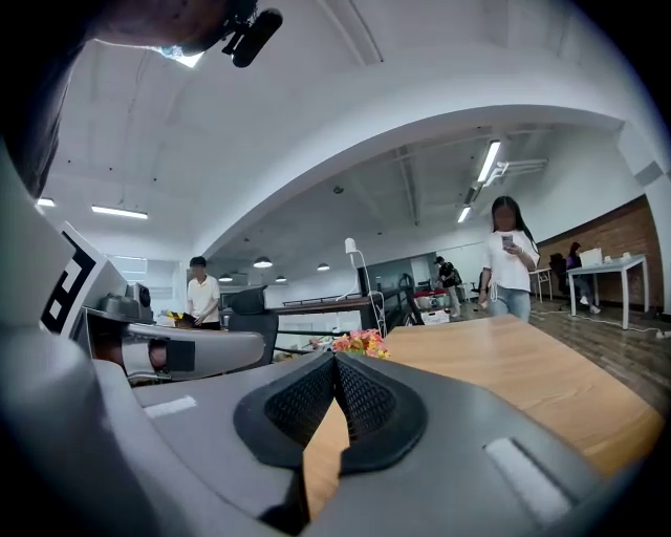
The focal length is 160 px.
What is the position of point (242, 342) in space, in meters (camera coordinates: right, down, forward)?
(-0.063, 0.048, 0.093)

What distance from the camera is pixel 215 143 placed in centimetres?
172.5

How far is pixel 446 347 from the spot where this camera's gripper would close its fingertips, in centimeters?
71.8

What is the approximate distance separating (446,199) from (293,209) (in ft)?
14.077

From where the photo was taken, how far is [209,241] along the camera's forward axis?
92.85 inches

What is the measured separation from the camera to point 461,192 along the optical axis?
11.244 ft

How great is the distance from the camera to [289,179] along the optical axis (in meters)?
1.361

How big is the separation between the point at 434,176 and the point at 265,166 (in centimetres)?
352.4

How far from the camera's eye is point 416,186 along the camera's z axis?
3.205 meters

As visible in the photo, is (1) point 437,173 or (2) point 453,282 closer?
(1) point 437,173

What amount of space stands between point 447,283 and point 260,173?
4.272m

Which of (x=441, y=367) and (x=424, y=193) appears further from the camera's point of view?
(x=424, y=193)

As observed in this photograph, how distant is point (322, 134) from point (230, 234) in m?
1.828

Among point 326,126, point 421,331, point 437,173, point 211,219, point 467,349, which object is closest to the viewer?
point 467,349

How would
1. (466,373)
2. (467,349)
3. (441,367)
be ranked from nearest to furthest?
1. (466,373)
2. (441,367)
3. (467,349)

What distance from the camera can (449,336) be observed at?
67.1 centimetres

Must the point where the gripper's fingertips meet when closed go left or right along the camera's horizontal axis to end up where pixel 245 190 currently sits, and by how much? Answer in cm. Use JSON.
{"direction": "left", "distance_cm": 119.3}

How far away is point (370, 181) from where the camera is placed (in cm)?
312.5

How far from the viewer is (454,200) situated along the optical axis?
12.578 ft

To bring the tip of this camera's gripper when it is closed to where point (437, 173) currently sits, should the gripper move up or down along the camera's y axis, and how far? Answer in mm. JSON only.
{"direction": "up", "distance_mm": 2257}

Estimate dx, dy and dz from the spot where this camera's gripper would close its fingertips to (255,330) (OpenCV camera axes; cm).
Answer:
(-45.4, 29.0, 72.0)

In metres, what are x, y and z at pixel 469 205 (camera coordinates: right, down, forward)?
(3.350, -1.664, 3.088)

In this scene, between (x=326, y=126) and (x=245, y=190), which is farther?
(x=245, y=190)

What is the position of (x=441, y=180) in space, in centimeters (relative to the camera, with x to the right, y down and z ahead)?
(257.6, -218.9, 309.0)

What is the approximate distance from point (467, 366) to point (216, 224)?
10.735 ft

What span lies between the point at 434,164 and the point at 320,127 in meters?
2.703

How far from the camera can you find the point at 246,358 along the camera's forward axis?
93 millimetres
